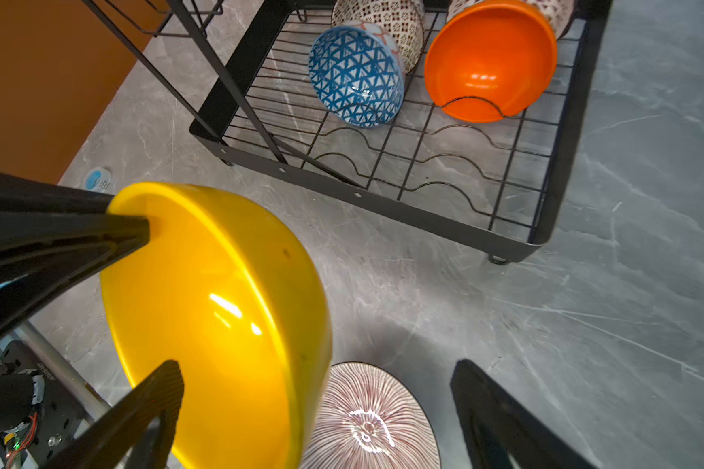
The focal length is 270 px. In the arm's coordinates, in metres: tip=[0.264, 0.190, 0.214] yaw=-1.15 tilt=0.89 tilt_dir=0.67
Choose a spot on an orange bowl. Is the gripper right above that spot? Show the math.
Orange bowl: at (491, 61)
Where the gripper would land: (324, 375)
Error right in the picture ≈ 0.140 m
Error up in the picture ≈ 0.271 m
Picture right, in the arm's axes = (cos(yaw), sin(yaw)) = (cos(-1.15), sin(-1.15)) = (0.408, -0.913)
Picture up, in the arm's axes = (-sin(yaw), cos(yaw)) = (0.913, 0.408)
Move = error right × picture right + error up × picture up = 0.140 × (0.408, -0.913) + 0.271 × (0.913, 0.408) = (0.305, -0.017) m
Target = tip + move = (0.264, 0.190) + (0.305, -0.017) = (0.569, 0.173) m
Length of the move = √(0.305² + (-0.017)²) = 0.305 m
Lined up (within 0.02 m)? 0.305 ≥ 0.02, so no
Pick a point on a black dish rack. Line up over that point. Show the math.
Black dish rack: at (466, 181)
Where the gripper would land: (324, 375)
Error right in the picture ≈ 0.105 m
Error up in the picture ≈ 0.166 m
Picture right, in the arm's axes = (cos(yaw), sin(yaw)) = (cos(-1.15), sin(-1.15)) = (0.408, -0.913)
Picture up, in the arm's axes = (-sin(yaw), cos(yaw)) = (0.913, 0.408)
Move = error right × picture right + error up × picture up = 0.105 × (0.408, -0.913) + 0.166 × (0.913, 0.408) = (0.194, -0.028) m
Target = tip + move = (0.264, 0.190) + (0.194, -0.028) = (0.458, 0.162) m
Length of the move = √(0.194² + (-0.028)²) = 0.196 m
Lined up before moving (within 0.02 m)? 0.196 ≥ 0.02, so no
